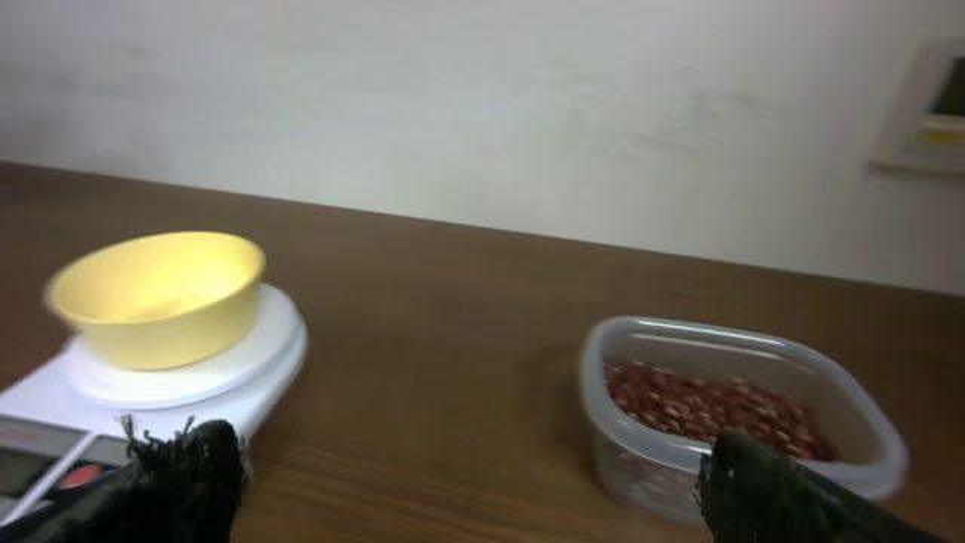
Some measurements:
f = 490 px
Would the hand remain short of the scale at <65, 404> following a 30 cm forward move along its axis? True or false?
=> False.
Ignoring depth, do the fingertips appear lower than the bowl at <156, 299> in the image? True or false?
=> True.
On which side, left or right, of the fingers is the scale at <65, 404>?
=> Left.
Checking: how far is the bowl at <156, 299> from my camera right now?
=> ~36.2 cm.
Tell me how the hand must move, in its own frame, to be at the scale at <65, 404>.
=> Left 25.0 cm, then down 12.4 cm, then forward 15.9 cm.
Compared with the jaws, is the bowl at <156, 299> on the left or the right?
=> Left.
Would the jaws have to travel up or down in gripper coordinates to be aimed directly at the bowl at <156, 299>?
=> Down.
